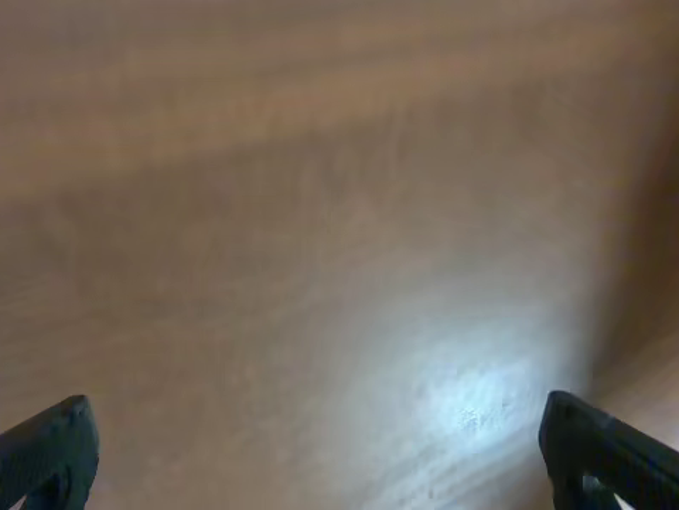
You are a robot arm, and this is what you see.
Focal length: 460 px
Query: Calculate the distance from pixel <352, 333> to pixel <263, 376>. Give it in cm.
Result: 6.1 centimeters
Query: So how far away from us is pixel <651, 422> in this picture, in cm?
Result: 39.7 centimeters
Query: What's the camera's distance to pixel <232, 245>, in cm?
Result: 26.2 centimeters
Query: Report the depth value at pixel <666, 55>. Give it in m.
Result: 0.432 meters
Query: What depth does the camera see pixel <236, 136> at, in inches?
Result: 10.5 inches
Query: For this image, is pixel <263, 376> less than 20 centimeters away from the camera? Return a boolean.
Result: False
